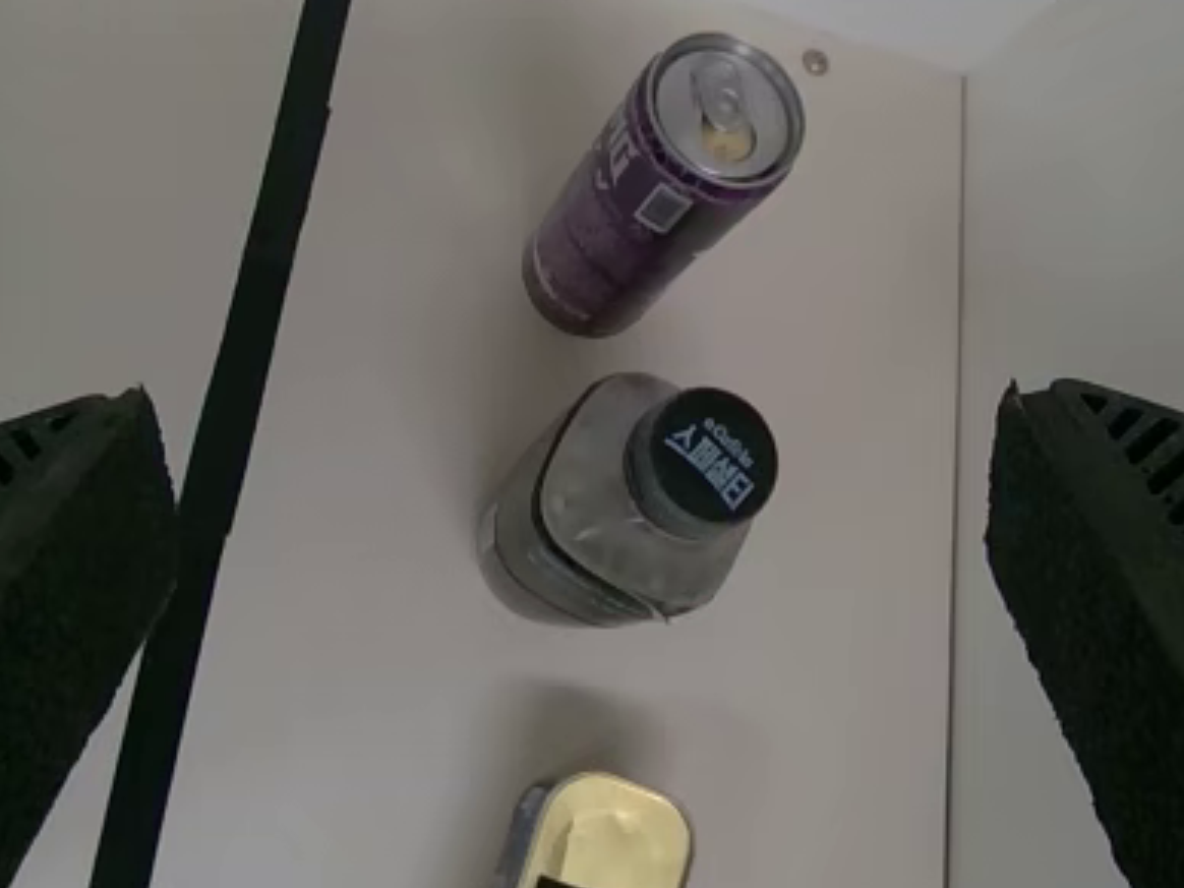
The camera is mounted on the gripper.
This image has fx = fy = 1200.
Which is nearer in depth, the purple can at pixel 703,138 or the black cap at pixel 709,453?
The black cap
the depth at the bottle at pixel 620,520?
33.9 centimetres
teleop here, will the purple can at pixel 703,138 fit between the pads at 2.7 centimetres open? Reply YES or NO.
NO
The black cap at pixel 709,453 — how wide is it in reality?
3.8 centimetres
